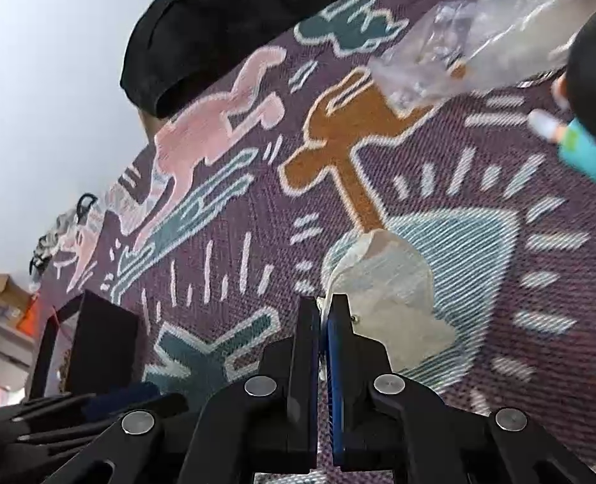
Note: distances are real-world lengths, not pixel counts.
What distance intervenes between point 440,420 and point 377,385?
0.056ft

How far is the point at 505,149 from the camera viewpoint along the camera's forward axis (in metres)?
0.19

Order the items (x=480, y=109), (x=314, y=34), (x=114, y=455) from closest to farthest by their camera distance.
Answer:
(x=114, y=455) → (x=480, y=109) → (x=314, y=34)

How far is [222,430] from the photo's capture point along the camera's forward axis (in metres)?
0.07

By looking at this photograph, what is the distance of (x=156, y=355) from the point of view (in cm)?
30.1

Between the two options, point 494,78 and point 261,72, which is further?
point 261,72

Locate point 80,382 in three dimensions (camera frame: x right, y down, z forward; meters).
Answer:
(-0.174, 0.115, 0.266)

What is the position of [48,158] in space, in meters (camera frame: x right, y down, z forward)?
(-1.277, -0.392, 1.677)

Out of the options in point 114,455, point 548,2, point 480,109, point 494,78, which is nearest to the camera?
point 114,455

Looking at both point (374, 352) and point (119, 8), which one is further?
point (119, 8)

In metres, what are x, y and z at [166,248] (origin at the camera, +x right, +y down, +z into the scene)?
(-0.131, 0.008, 0.378)

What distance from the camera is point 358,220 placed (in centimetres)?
23.9

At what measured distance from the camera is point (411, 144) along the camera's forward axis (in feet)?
0.80

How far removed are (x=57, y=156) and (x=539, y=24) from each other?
81.33 inches

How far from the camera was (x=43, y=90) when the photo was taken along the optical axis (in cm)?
144.5

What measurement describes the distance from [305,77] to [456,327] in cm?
30.2

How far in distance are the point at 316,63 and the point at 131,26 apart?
1429mm

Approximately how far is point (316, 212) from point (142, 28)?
0.59 m

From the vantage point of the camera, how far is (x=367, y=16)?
1.179ft

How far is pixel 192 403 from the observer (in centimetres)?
24.8

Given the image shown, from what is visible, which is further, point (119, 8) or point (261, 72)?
point (119, 8)

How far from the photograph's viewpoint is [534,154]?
0.18 m

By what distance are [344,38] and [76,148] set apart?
1763 millimetres
